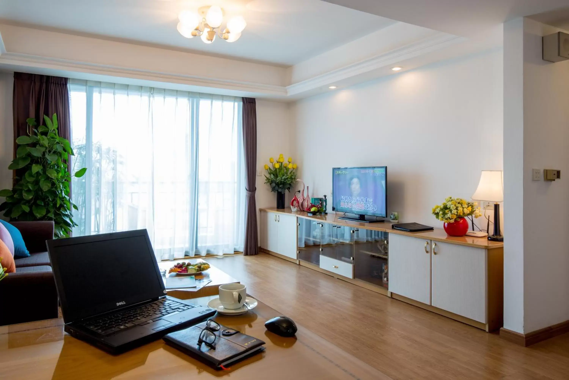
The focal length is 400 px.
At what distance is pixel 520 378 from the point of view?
239 cm

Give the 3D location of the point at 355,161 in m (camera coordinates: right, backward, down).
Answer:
(0.93, -5.21, -0.37)

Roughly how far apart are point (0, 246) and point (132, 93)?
2992 mm

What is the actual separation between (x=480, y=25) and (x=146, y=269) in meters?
2.98

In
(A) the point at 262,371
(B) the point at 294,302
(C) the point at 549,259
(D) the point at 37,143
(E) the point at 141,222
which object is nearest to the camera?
(A) the point at 262,371

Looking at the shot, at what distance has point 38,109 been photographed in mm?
4723

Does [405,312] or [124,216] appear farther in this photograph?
[124,216]

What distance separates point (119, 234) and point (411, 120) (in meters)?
3.79

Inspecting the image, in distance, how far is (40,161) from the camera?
445 cm

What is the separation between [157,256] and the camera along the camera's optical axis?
5.54 metres

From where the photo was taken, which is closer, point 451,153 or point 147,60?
point 451,153

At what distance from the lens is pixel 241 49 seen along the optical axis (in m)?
5.10

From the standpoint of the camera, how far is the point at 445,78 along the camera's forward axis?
13.3 ft

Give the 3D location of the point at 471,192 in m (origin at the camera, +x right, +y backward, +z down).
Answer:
(1.79, -3.81, 0.02)

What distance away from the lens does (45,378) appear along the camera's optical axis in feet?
2.93

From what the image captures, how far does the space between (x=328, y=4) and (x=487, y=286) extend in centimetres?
280

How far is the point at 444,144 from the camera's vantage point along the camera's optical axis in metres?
4.07

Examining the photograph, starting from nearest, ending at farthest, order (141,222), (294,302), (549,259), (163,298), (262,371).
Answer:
(262,371) < (163,298) < (549,259) < (294,302) < (141,222)

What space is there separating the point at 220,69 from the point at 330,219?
2.55 meters

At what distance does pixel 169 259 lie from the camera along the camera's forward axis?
562 centimetres

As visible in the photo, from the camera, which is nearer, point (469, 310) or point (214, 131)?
point (469, 310)

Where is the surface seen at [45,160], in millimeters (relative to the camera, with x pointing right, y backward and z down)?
(-2681, -4457, -327)

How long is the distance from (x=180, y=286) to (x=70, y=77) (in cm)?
368
